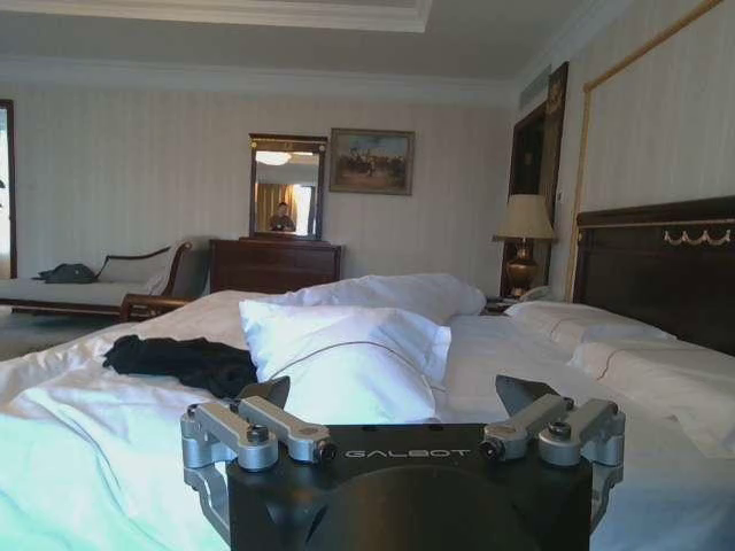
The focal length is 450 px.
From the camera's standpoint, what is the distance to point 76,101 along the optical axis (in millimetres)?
4076

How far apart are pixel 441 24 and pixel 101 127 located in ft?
10.250

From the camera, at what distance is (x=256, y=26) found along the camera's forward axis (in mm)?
3193

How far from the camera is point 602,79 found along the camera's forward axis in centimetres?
247.7

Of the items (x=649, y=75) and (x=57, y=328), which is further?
(x=57, y=328)

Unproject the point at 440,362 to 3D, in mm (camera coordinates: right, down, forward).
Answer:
(152, 173, 956)

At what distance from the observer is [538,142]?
381.0 centimetres

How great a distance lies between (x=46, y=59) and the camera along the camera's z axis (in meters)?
4.045

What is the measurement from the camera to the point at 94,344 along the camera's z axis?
4.293 ft

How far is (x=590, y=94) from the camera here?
8.565 ft

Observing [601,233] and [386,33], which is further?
[386,33]

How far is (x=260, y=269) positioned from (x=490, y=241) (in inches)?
82.01

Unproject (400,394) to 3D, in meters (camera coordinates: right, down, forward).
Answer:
(0.050, 0.181, 0.717)

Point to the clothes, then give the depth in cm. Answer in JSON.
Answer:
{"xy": [184, 363], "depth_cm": 106.8}

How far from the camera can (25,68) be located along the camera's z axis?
4054mm

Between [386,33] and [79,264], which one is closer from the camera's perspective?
[386,33]

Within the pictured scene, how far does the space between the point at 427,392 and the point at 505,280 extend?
11.444 feet

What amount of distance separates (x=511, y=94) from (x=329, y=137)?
1677 millimetres
